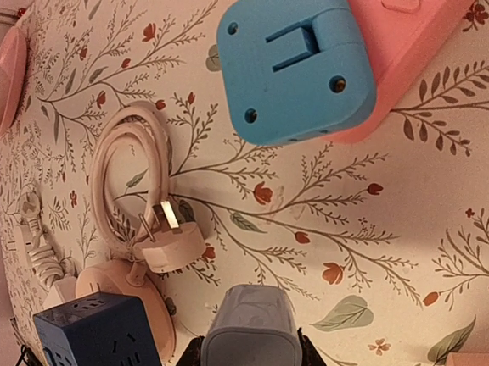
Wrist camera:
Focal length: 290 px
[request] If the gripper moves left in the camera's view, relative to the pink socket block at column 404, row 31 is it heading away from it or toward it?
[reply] away from it
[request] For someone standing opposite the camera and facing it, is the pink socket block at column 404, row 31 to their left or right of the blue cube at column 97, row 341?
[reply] left
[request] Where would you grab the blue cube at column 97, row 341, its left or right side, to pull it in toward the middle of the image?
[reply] right
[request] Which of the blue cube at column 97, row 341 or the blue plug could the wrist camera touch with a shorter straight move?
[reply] the blue plug
